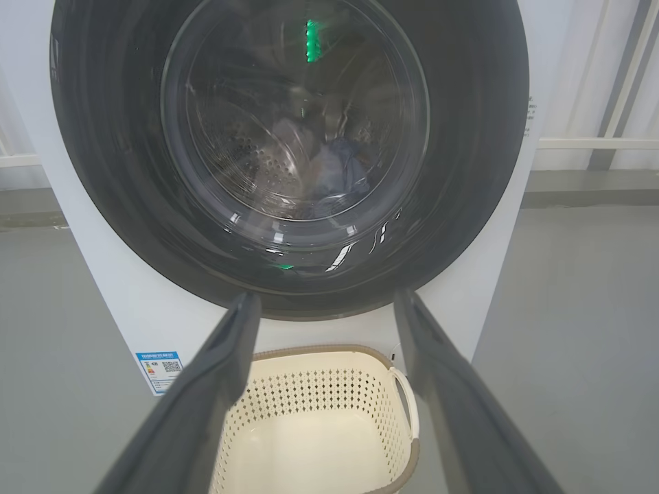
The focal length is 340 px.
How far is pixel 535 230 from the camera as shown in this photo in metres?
1.114

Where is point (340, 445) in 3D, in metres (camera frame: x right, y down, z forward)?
(0.017, 0.310, 0.522)

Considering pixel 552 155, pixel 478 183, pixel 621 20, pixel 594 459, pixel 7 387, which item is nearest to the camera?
pixel 478 183

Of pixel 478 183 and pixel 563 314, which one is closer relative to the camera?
pixel 478 183

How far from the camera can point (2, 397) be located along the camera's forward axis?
58.2 cm

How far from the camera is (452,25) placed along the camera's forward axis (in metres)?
0.294

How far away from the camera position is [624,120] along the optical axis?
1193 millimetres

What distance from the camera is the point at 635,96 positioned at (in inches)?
44.95

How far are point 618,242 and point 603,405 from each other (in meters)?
0.722

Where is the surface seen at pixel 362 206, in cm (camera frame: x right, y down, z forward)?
(4.5, -5.2, 43.6)

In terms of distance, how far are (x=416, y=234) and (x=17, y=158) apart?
4.070ft

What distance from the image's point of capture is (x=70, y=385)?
607 millimetres

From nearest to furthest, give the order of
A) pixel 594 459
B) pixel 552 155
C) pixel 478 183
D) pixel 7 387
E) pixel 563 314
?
pixel 478 183 < pixel 594 459 < pixel 7 387 < pixel 563 314 < pixel 552 155

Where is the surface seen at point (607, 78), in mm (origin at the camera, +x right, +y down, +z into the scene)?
(1013, -615, 1134)

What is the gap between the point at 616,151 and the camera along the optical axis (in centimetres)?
133.5

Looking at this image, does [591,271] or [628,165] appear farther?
[628,165]

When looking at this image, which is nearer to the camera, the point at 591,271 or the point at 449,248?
the point at 449,248

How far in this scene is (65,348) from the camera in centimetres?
66.9

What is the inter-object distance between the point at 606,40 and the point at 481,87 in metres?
1.237

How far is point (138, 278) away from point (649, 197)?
1747 mm

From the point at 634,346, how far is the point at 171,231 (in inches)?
34.78

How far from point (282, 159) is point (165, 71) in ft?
0.501

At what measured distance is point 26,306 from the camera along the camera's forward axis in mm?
757
